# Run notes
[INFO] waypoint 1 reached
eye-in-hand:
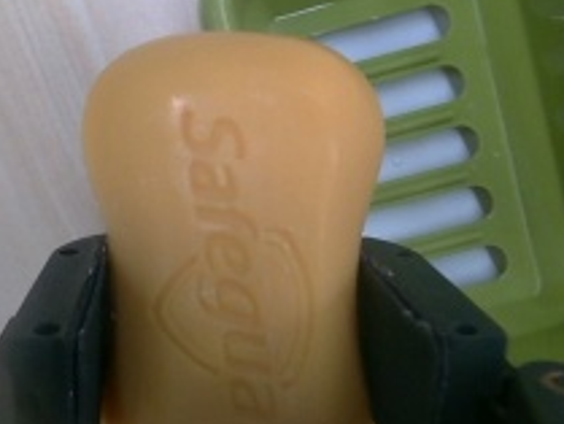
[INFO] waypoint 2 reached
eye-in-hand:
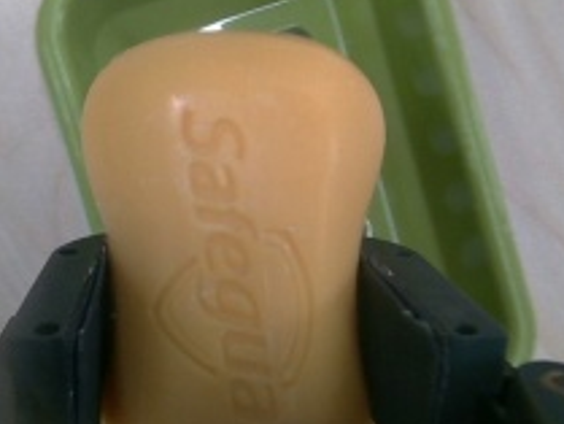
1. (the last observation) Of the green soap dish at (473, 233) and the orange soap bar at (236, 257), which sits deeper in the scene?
The green soap dish
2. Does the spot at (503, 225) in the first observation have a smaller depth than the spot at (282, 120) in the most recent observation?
No
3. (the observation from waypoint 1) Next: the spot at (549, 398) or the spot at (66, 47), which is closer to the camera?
The spot at (549, 398)
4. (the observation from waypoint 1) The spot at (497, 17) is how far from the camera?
6.9 inches
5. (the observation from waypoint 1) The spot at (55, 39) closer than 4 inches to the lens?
No
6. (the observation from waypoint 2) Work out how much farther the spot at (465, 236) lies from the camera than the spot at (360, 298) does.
2.4 inches
